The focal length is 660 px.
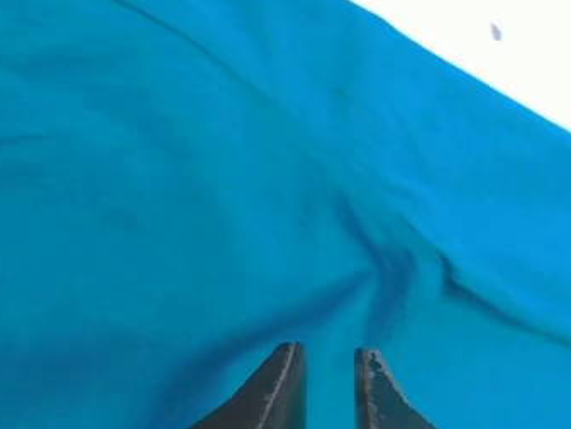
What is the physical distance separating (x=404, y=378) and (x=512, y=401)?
5.9 centimetres

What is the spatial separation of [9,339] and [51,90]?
76 millimetres

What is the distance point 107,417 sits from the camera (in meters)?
0.214

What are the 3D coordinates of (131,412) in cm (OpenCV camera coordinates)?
(-4.9, 6.4, 21.7)

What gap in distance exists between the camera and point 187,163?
8.93 inches

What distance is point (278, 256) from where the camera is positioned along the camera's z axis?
23.8 cm

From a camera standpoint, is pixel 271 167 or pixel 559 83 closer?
pixel 271 167

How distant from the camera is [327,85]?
0.807 feet

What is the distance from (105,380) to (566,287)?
7.89 inches

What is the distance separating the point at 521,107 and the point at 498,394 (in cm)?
12.5

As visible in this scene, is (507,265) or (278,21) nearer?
(278,21)

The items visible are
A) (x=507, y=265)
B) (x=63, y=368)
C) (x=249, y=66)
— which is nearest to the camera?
(x=63, y=368)

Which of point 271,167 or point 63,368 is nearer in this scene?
point 63,368

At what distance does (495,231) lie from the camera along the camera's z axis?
27.3cm

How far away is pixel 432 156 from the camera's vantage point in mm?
262

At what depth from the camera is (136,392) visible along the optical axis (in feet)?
0.715

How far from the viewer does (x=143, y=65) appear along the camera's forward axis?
0.222 metres

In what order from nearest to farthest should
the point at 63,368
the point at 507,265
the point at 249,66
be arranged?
the point at 63,368 → the point at 249,66 → the point at 507,265

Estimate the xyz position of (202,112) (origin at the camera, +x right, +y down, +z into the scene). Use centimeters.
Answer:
(-2.7, -3.4, 22.9)

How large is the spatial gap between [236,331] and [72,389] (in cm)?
5.5

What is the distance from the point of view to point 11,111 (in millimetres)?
206

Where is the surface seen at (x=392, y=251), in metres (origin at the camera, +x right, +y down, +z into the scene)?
(0.042, 0.015, 0.255)
